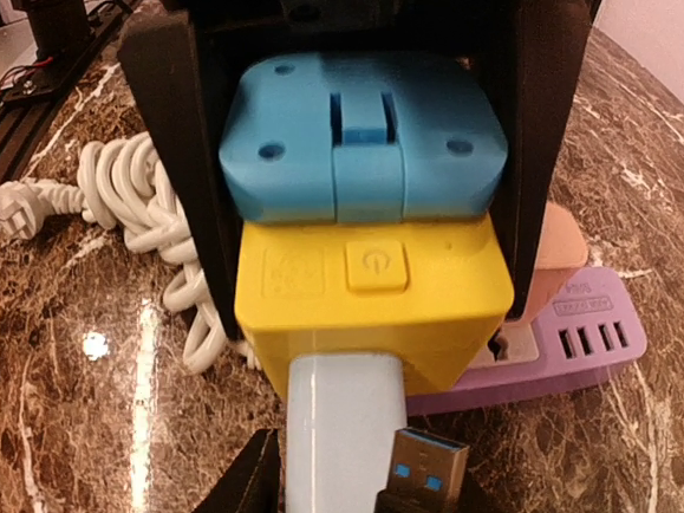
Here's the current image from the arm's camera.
Operator: If a printed copy of the photo were rotated by 180 degrees once, where would the purple power strip near <590, 335> be, left or right?
Robot: Left
Operator: Moving the center of a region of interest from the black USB connector near <427, 466> over to the purple power strip near <590, 335>, is the horizontal move to the right or left?
Robot: Right
